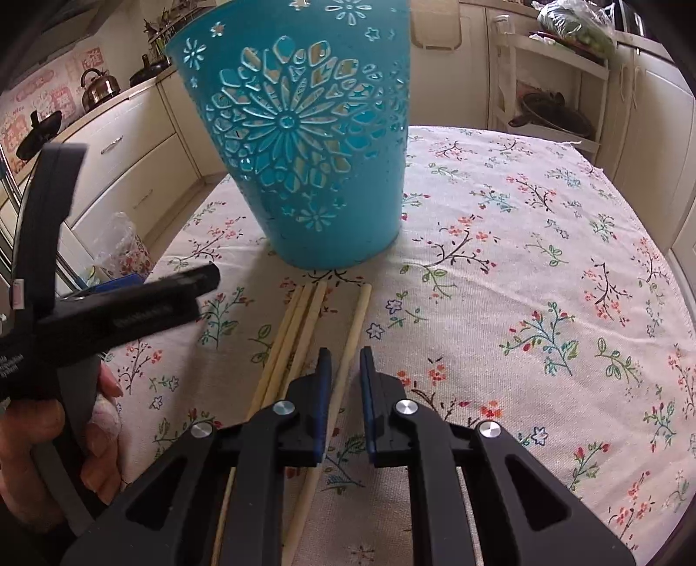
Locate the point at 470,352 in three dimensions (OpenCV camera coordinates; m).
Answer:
(0.060, 0.029, 0.121)

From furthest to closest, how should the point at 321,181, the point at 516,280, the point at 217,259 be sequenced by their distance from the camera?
the point at 217,259, the point at 516,280, the point at 321,181

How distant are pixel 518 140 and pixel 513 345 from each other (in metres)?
0.304

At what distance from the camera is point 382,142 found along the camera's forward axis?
11.3 centimetres

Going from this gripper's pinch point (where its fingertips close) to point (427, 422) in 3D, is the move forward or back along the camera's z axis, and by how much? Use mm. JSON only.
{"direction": "back", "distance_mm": 58}

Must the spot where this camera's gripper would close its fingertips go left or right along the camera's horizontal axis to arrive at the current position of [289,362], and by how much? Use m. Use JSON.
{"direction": "left", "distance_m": 0.032}

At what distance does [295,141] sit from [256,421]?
10.5 centimetres

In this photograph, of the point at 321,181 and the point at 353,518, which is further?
the point at 321,181

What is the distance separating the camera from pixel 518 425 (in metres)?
0.093

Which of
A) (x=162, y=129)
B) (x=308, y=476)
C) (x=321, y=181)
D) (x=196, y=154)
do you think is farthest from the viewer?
(x=196, y=154)

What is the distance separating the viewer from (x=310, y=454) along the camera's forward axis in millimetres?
62

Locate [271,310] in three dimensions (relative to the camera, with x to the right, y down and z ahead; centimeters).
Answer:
(-4.6, 0.9, 15.7)

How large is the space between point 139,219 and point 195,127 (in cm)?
57.1

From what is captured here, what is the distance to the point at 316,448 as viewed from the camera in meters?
0.063

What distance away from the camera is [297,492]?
9.3 cm

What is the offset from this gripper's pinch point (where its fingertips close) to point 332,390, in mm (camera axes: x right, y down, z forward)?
(-9, 9, -7)

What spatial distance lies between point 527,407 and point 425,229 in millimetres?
132

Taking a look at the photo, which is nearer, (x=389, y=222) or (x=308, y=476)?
(x=308, y=476)

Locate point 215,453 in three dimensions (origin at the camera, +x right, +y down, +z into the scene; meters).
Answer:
(-0.035, 0.042, 0.055)

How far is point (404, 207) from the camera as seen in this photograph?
0.198 metres

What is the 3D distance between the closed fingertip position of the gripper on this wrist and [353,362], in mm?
3

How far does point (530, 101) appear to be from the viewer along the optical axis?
0.562 metres

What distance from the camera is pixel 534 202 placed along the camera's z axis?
18.3cm

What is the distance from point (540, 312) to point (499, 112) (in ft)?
3.071

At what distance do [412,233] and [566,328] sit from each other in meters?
0.119

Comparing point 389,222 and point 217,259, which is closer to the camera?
point 389,222

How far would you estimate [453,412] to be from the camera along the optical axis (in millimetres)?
105
